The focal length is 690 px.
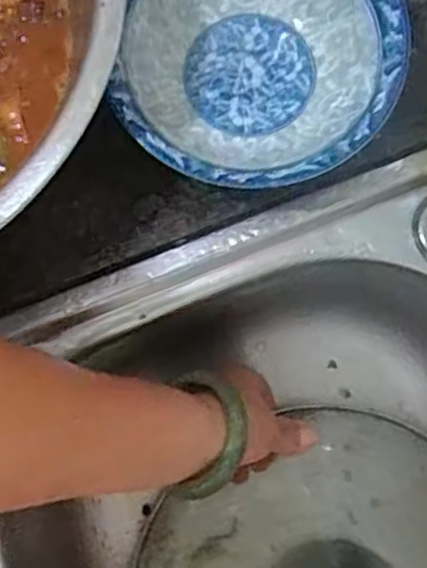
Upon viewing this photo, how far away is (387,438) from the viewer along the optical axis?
0.494m

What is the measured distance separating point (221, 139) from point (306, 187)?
5.3 centimetres

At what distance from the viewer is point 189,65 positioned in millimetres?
374

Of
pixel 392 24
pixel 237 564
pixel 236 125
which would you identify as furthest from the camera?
pixel 237 564

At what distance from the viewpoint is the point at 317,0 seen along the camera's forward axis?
363 mm

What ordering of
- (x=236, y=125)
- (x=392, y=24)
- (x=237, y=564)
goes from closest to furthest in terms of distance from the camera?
(x=392, y=24) < (x=236, y=125) < (x=237, y=564)

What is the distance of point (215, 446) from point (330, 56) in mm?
220

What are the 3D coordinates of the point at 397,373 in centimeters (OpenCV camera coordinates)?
(13.0, 6.3, 49.5)

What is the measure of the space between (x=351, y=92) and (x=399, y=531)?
308 mm

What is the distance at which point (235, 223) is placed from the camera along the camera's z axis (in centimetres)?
37.1

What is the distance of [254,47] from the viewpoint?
0.374 m

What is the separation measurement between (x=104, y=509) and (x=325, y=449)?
15.8 centimetres

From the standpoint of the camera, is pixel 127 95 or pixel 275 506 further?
pixel 275 506

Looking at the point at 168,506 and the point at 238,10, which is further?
the point at 168,506

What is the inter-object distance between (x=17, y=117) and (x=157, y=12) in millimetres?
94

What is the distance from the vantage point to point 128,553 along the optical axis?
484 millimetres

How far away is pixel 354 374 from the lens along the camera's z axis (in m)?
0.499

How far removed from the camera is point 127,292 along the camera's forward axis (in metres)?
0.369

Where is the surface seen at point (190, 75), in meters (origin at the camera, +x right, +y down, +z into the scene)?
(-0.013, -0.116, 0.373)

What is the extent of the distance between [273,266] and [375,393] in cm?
17.2

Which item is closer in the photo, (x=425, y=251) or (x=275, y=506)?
(x=425, y=251)

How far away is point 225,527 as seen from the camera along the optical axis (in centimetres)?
49.1

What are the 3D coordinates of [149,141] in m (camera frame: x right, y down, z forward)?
(-0.031, -0.068, 0.325)
